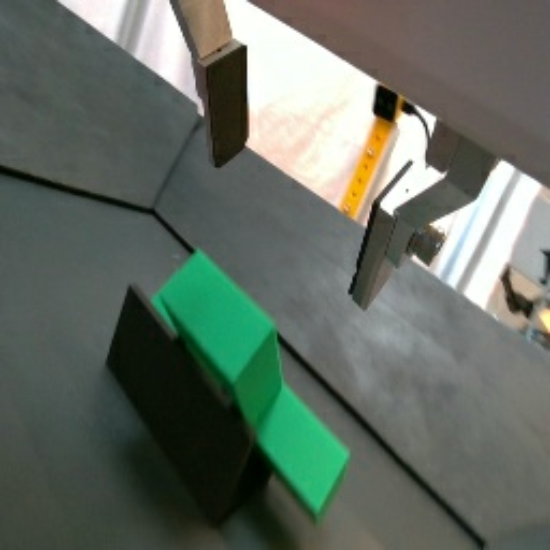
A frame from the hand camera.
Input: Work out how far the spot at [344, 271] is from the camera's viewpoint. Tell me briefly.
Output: The spot at [344, 271] has a depth from the camera of 47.6cm.
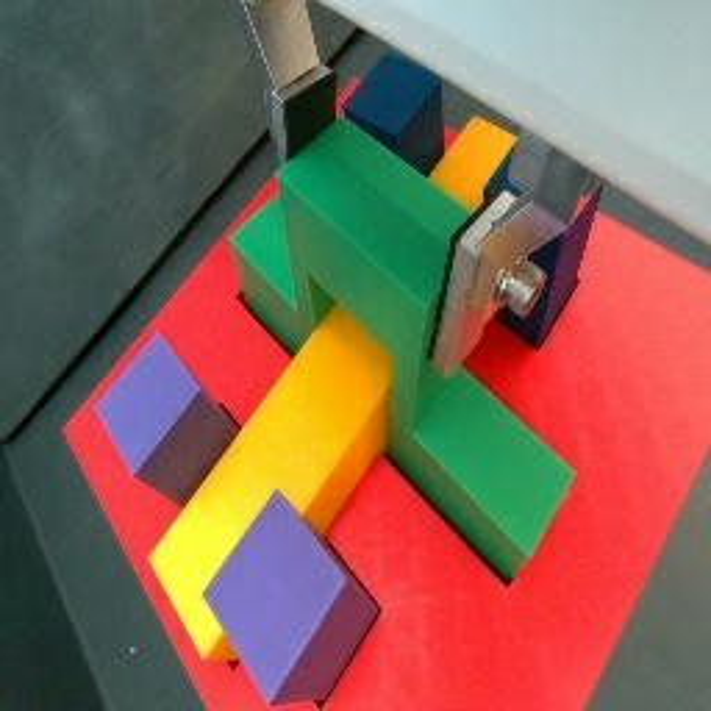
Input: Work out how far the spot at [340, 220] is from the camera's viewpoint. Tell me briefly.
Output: The spot at [340, 220] has a depth from the camera of 13.7cm.
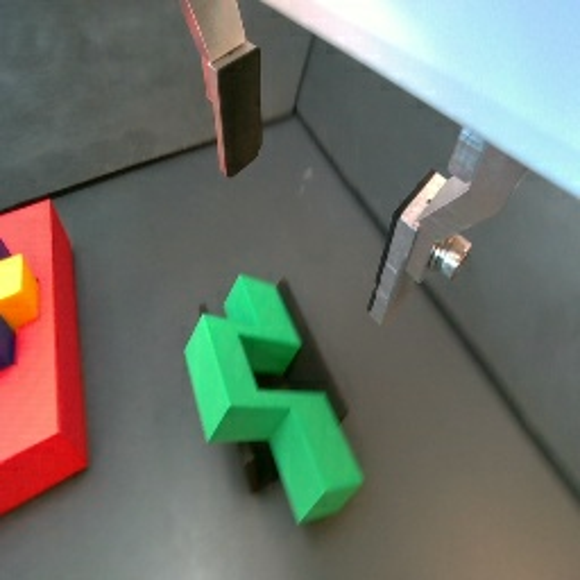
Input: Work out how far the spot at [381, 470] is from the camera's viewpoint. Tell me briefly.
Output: The spot at [381, 470] has a depth from the camera of 29.1cm.
